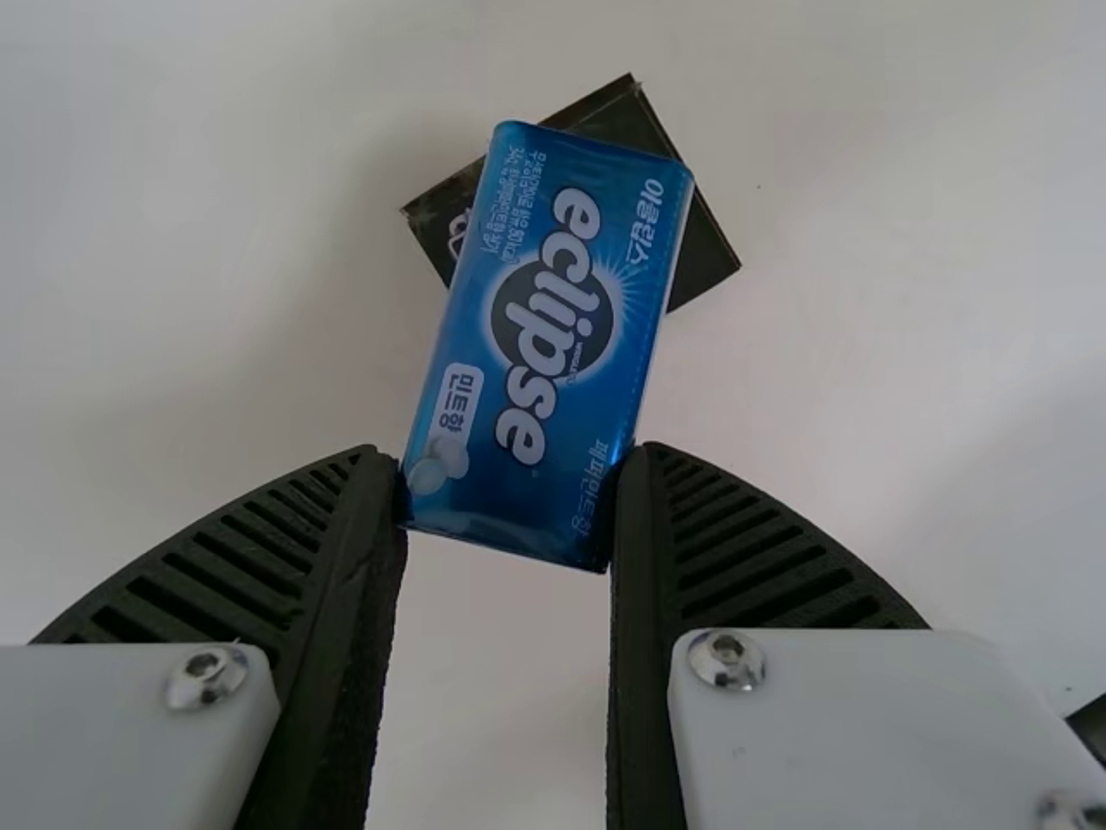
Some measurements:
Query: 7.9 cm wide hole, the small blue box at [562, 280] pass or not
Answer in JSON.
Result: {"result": true}
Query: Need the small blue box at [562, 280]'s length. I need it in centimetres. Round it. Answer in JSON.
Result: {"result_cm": 7}
